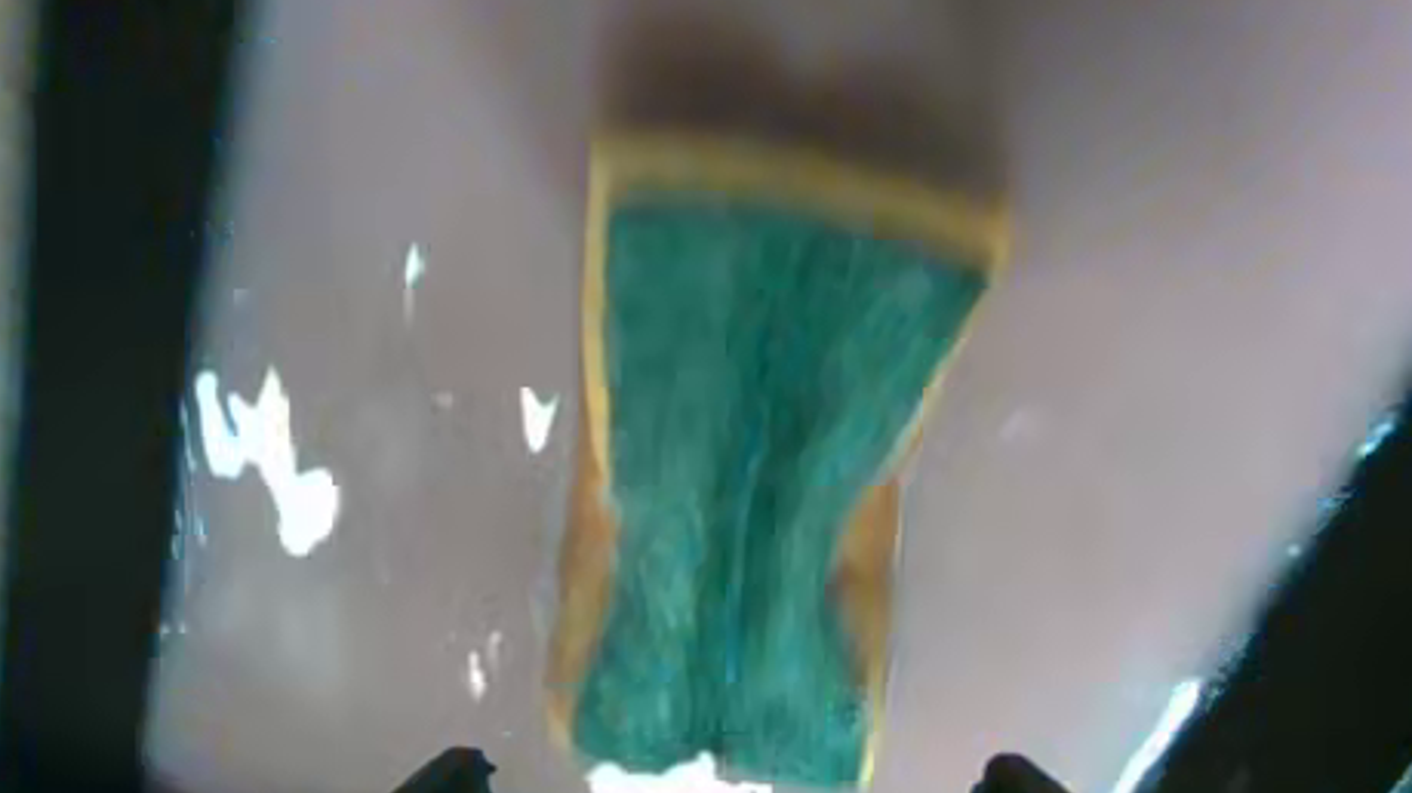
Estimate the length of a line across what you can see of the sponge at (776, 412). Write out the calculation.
Real size: about 8.5 cm
Endpoints: (743, 774), (801, 156)
Size in the image = sqrt((801 - 743)^2 + (774 - 156)^2) = 621 px
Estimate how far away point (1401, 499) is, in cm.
15.2
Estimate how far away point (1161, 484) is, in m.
0.15
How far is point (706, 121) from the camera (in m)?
0.13
